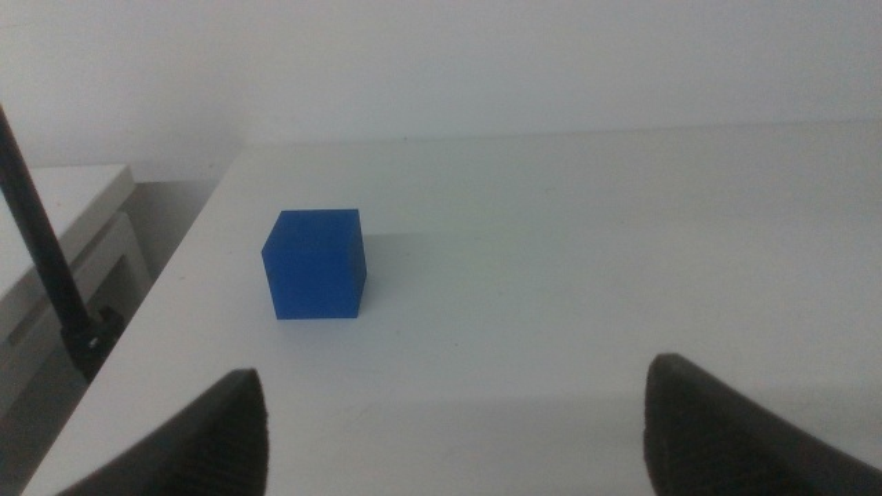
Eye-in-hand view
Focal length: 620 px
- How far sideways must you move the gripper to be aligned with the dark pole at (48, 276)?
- Probably 25.9 centimetres left.
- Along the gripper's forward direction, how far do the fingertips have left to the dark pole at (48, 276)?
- 27.5 centimetres.
